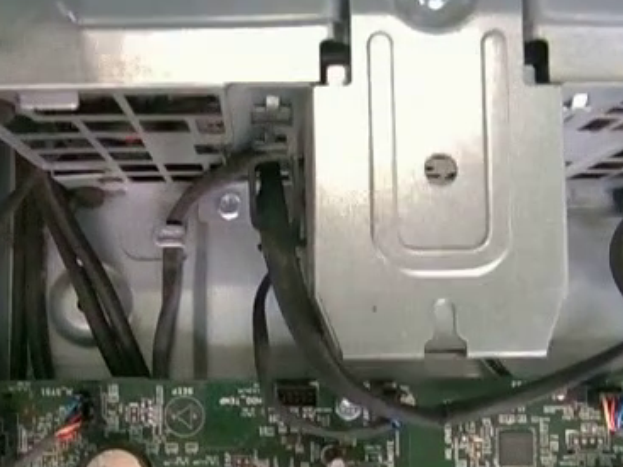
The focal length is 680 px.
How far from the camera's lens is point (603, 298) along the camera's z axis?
0.754 ft

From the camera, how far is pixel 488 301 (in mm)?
130

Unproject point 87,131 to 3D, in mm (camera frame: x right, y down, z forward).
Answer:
(-54, -24, 162)

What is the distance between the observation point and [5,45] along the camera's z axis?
0.132 m

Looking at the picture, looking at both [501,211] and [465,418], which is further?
[465,418]

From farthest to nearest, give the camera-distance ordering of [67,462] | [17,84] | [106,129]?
[67,462]
[106,129]
[17,84]

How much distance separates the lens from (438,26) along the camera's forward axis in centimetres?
13.6

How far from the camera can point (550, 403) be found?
0.210 metres

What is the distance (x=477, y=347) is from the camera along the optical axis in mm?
129

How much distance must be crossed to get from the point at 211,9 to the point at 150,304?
11.5 cm

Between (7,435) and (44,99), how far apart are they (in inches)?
4.34

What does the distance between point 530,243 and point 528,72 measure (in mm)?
35

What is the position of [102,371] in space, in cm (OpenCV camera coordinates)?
(-7.0, 4.6, 21.7)

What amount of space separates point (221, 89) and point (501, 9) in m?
0.056

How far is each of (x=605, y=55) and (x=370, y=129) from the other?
0.050m

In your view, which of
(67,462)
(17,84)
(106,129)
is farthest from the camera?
(67,462)

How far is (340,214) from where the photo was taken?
13.0cm

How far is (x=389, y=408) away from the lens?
0.167 meters

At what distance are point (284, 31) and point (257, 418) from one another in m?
0.117

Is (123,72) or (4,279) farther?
(4,279)

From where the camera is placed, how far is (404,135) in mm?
133

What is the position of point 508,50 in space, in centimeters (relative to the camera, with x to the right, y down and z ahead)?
(3.8, -3.5, 13.7)

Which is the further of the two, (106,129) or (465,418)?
(465,418)
